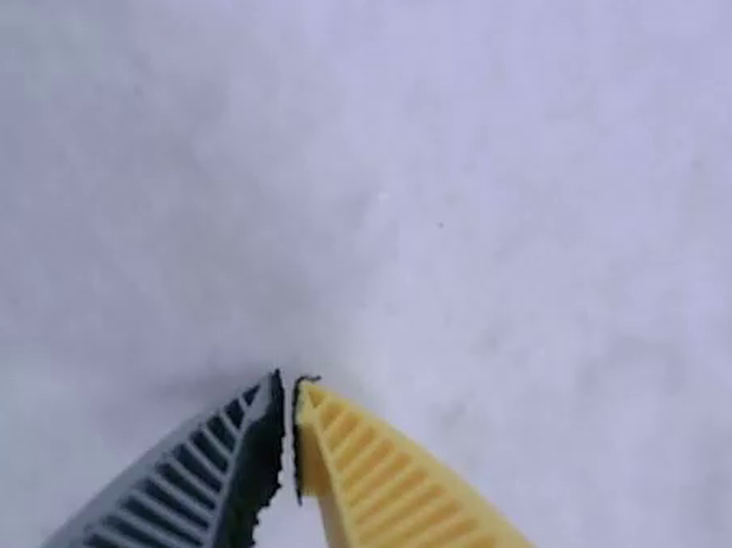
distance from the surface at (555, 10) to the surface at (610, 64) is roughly 13 mm
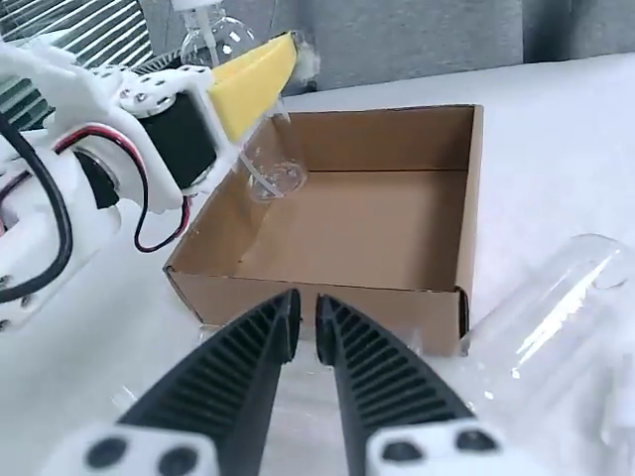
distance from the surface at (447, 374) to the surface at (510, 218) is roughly 127 mm
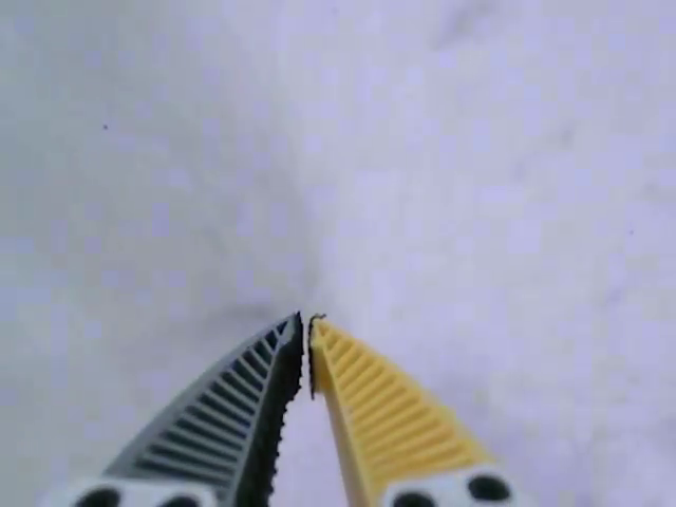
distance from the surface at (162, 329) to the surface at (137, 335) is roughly 7 mm
